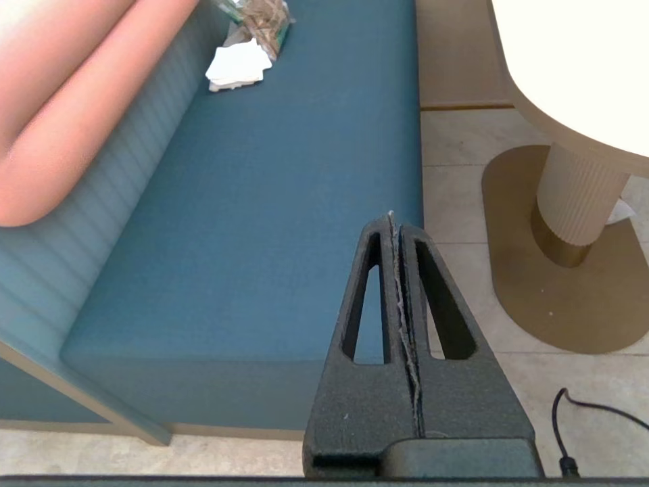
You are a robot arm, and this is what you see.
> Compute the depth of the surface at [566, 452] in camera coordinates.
Looks like 83.1 cm.
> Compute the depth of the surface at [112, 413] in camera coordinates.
Looks like 80.7 cm.
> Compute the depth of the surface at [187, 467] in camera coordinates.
Looks like 96.7 cm.
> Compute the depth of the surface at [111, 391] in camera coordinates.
Looks like 77.6 cm.
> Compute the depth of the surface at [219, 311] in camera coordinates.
Looks like 63.9 cm.
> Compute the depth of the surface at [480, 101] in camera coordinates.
Looks like 157.4 cm.
